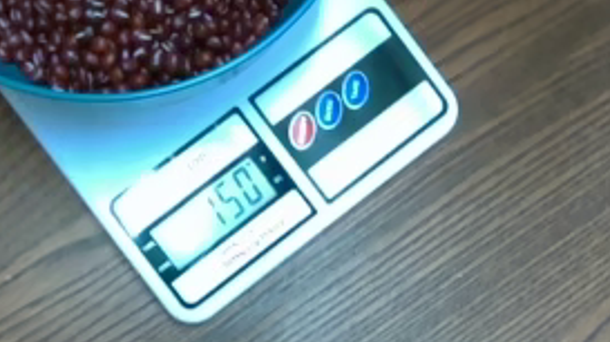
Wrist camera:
The camera's distance to the point at (488, 54) comes out to 35 centimetres.
The point at (23, 267) has a depth from the camera of 30 centimetres.
Comparing the point at (32, 157) and the point at (63, 10), the smaller distance from the camera belongs to the point at (63, 10).
